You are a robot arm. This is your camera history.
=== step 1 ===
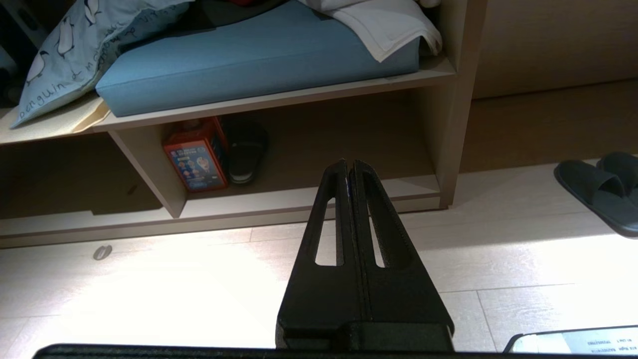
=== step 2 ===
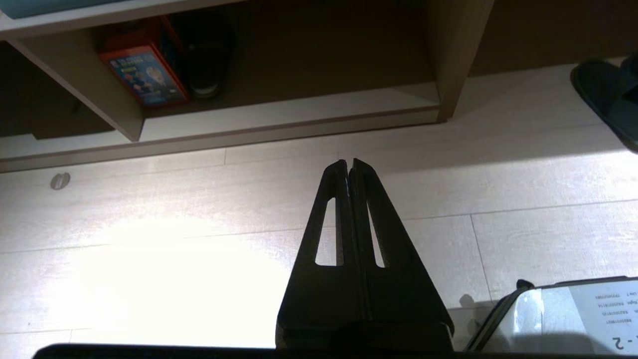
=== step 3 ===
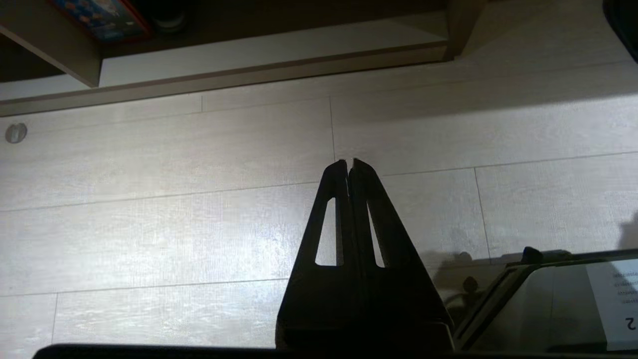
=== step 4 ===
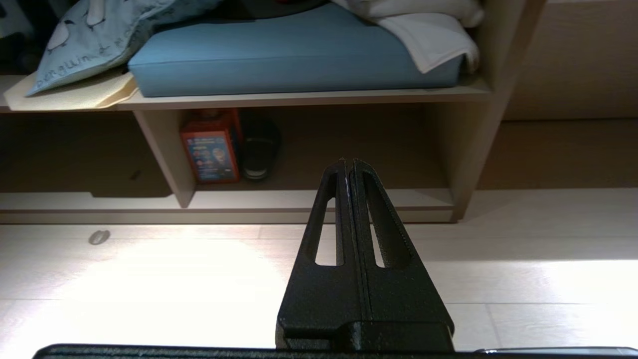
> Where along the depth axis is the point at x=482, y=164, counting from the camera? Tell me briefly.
Looks like 802 millimetres.
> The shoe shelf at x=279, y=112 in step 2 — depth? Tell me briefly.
About 828 millimetres from the camera.
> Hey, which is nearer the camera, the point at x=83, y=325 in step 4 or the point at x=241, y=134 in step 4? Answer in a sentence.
The point at x=83, y=325 in step 4 is in front.
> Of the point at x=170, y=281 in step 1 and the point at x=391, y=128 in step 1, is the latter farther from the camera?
yes
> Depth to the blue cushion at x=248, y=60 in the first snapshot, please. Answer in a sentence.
It's 684 millimetres away.
